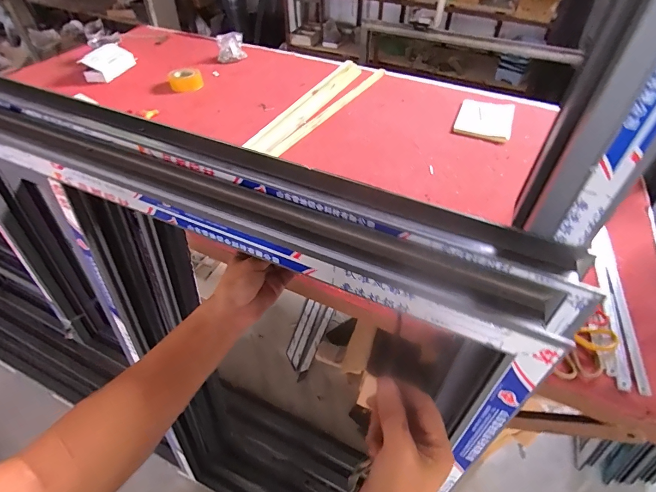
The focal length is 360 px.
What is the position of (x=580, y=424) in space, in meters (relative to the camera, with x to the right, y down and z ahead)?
(0.520, 0.366, 0.735)

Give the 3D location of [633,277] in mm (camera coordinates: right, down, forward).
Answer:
(705, 73, 821)

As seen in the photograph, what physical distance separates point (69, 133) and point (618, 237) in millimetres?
1163

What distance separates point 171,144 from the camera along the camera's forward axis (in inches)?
20.90

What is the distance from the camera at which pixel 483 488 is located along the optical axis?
123.4cm

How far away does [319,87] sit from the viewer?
1.46 m

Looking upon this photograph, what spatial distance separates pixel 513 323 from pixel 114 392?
0.37 m

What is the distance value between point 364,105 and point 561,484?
1550 mm

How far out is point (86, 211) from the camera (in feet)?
1.74

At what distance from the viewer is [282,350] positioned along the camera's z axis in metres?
1.55

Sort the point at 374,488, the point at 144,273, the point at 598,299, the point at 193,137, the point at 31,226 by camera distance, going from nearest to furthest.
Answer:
the point at 374,488 → the point at 598,299 → the point at 193,137 → the point at 144,273 → the point at 31,226

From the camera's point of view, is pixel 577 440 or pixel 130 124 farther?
pixel 577 440

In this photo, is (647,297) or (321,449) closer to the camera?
(647,297)

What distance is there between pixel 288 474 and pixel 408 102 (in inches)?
56.35

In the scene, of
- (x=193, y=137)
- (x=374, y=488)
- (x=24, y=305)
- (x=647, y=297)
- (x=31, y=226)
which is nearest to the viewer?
(x=374, y=488)

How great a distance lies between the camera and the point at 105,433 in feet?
1.08

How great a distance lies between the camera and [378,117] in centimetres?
131.8

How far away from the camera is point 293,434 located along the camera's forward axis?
128.9cm

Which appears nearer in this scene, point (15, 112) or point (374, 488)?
point (374, 488)

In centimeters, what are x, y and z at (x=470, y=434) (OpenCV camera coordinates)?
(16.5, 21.8, 41.5)

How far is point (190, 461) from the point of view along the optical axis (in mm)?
1201

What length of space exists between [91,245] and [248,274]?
327 millimetres

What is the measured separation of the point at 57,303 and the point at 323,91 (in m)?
1.32
